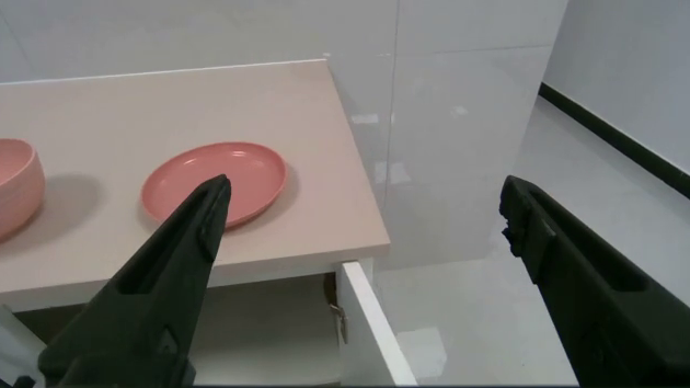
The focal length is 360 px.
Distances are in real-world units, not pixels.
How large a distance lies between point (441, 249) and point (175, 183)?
3.283 feet

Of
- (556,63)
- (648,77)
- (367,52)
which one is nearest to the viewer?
(367,52)

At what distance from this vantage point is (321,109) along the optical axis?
0.606 m

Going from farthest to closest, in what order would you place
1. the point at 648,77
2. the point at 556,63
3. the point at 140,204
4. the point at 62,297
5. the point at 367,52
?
the point at 556,63 → the point at 648,77 → the point at 367,52 → the point at 140,204 → the point at 62,297

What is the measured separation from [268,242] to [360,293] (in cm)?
10.8

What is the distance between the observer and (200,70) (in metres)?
0.765

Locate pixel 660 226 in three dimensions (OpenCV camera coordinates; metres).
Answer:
(1.212, 0.124, 1.371)

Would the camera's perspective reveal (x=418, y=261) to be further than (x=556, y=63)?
No

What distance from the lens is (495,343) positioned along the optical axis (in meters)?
1.048

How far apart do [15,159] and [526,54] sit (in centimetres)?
101.6

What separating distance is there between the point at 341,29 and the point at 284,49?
0.442ft

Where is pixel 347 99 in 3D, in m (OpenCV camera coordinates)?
(0.005, -0.237, 0.901)

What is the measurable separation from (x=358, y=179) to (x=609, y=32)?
185.3 centimetres

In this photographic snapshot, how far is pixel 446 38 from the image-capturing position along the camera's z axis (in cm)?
84.2

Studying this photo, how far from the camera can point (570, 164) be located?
163.8 cm

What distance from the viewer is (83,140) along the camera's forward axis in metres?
0.543

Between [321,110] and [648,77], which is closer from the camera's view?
[321,110]

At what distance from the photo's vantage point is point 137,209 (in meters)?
0.417

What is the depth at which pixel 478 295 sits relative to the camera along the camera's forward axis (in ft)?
3.803

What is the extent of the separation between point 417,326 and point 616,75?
1.523m

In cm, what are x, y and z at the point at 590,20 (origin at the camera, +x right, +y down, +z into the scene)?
(119.4, -84.6, 173.8)

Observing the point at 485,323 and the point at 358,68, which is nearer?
the point at 358,68

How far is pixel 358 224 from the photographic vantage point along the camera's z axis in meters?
0.389
